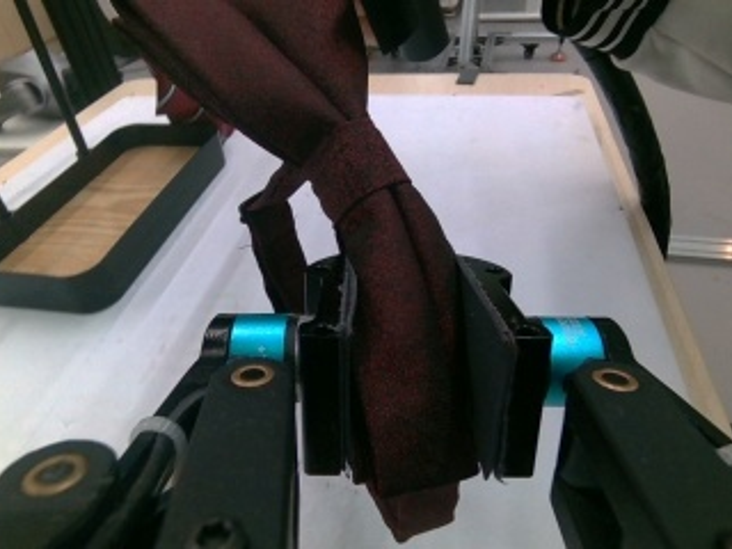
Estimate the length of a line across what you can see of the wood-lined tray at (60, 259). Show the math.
Real size: about 19.0 cm
Edges: (5, 303), (214, 136)
Size in the image = sqrt((214 - 5)^2 + (303 - 136)^2) = 268 px
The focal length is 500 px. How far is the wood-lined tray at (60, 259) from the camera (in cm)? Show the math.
Depth = focal length * real size / size in the image = 500 * 19.0 / 268 = 35.4 cm
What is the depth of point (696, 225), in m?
1.297
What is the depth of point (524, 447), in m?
0.077
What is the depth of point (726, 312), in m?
1.078
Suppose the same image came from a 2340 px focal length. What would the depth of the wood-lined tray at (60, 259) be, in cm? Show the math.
Depth = focal length * real size / size in the image = 2340 * 19.0 / 268 = 165.9 cm
